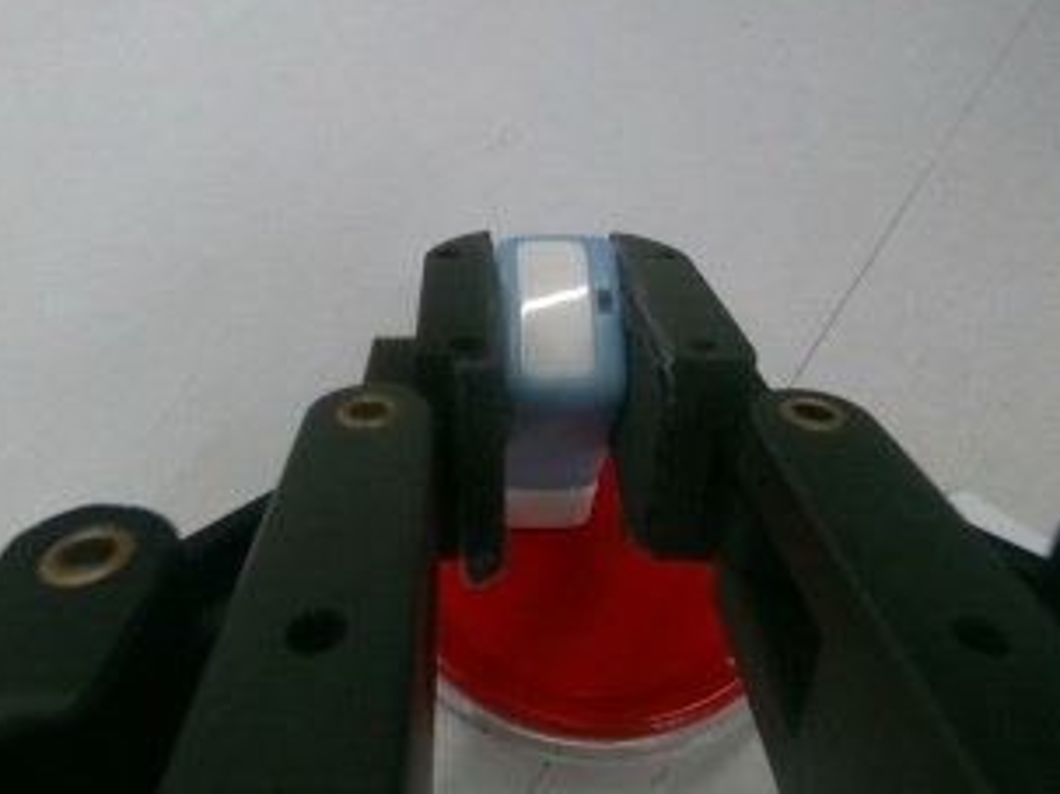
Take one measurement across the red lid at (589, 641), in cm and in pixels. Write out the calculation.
Physical span ≈ 3.5 cm
Opposite edges: (522, 529), (646, 736)
Span in the image = √((646 − 522)² + (736 − 529)²) = 241 px
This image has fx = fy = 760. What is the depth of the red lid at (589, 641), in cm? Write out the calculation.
Distance = focal length × physical span / span in the image = 760 × 3.5 / 241 = 11.0 cm
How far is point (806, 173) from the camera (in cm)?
18.0
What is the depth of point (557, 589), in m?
0.120
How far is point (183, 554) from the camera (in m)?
0.064
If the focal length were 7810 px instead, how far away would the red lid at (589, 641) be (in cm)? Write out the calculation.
Distance = focal length × physical span / span in the image = 7810 × 3.5 / 241 = 113.4 cm
